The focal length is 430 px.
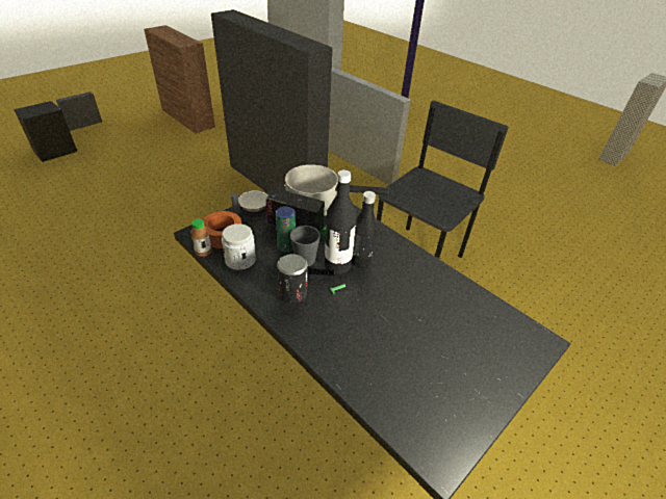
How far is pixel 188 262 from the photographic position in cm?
247.2

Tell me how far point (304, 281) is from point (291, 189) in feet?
1.230

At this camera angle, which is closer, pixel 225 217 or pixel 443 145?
pixel 225 217

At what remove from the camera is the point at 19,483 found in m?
1.575

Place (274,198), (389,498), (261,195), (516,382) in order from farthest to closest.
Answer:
1. (389,498)
2. (261,195)
3. (274,198)
4. (516,382)

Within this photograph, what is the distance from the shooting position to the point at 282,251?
124.1 cm

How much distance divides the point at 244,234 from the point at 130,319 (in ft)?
4.369

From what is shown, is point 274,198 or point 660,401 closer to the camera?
point 274,198

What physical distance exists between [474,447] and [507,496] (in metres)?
1.011

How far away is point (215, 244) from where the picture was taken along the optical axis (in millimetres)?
1243

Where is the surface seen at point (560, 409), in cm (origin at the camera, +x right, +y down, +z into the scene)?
(100.3, 70.4, 189.6)

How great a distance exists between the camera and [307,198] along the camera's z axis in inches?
51.09

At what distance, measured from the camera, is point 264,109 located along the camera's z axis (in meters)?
2.583

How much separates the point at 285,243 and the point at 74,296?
1.611m

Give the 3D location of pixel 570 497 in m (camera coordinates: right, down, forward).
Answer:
(0.900, 0.939, 1.627)

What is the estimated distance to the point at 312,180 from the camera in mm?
1474

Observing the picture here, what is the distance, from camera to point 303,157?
8.226 feet
